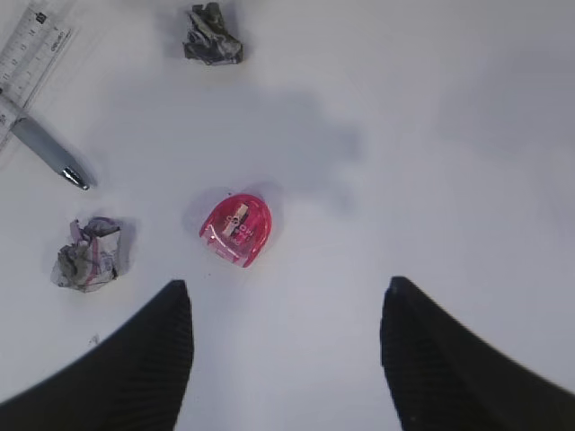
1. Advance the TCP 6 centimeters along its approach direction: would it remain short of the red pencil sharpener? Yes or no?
Yes
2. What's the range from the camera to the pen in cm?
Approximately 26.3 centimeters.
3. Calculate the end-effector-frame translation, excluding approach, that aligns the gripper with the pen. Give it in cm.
Move 15.1 centimeters to the left and 0.2 centimeters up to align with the pen.
